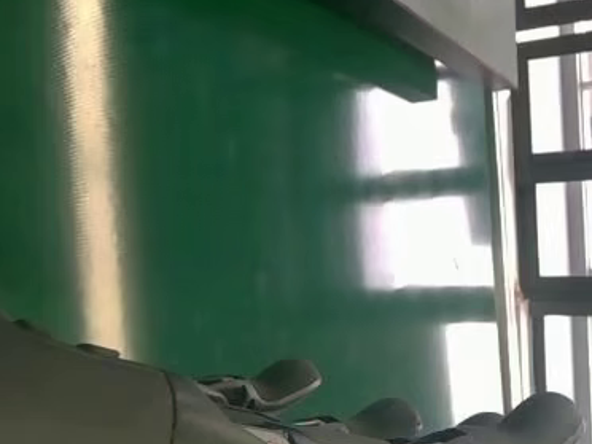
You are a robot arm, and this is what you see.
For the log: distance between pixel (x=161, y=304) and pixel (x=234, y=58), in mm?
139 mm
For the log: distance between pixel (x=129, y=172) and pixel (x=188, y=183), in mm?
38 mm
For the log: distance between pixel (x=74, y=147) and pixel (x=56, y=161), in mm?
10 mm
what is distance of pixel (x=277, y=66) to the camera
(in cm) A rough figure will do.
41 cm
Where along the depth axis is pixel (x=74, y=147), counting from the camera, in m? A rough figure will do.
0.30 m
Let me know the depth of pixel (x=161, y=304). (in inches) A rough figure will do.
13 in
